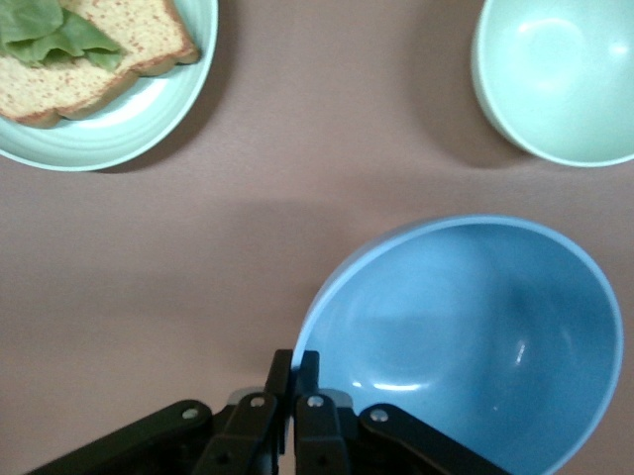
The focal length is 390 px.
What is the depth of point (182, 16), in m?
0.246
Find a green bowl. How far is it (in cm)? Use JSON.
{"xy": [553, 61], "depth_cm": 25.1}
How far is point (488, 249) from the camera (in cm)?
16.4
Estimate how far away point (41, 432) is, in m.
0.318
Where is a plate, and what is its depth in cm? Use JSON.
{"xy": [102, 141], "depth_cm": 26.3}
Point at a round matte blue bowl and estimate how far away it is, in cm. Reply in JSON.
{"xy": [478, 324], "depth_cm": 18.3}
